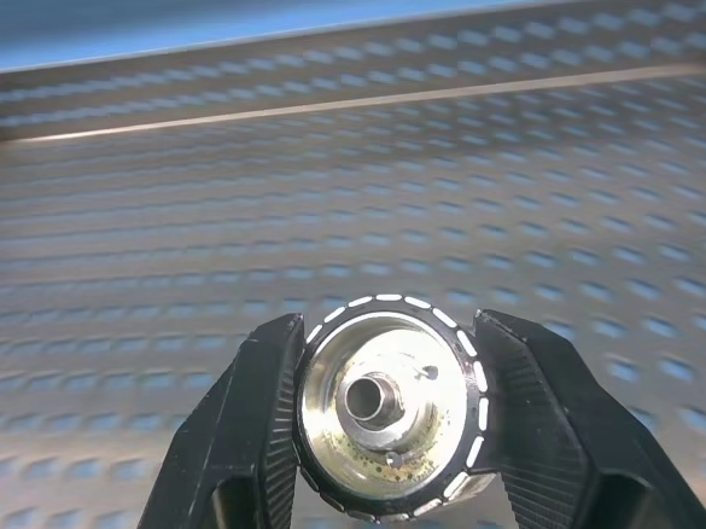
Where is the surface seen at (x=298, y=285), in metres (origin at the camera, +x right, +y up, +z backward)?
(-0.023, -0.009, -0.203)

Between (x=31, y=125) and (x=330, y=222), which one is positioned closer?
(x=330, y=222)

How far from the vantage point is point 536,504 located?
0.070 metres

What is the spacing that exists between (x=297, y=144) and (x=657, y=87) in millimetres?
198

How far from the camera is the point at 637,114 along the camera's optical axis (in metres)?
0.252

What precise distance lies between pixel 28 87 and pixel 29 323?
167 millimetres

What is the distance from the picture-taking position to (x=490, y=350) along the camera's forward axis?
8.9cm

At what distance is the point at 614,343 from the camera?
0.170 metres

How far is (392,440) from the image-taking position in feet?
0.267

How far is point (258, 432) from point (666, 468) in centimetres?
5.1

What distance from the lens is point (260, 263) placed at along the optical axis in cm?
21.5

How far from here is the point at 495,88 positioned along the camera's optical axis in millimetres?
279

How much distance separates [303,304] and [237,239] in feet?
0.178

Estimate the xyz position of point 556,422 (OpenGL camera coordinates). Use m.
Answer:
(0.027, -0.021, -0.065)

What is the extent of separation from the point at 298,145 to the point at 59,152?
15.7 centimetres

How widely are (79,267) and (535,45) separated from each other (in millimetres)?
264

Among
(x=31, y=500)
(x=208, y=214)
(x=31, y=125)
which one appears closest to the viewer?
(x=31, y=500)

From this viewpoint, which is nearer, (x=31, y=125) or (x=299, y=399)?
(x=299, y=399)

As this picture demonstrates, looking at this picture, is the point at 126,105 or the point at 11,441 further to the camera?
the point at 126,105

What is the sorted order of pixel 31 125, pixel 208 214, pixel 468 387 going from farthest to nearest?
pixel 31 125 → pixel 208 214 → pixel 468 387

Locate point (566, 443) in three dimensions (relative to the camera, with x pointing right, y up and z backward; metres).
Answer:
(0.028, -0.023, -0.062)

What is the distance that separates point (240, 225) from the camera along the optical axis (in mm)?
233

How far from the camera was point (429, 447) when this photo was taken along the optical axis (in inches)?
3.20
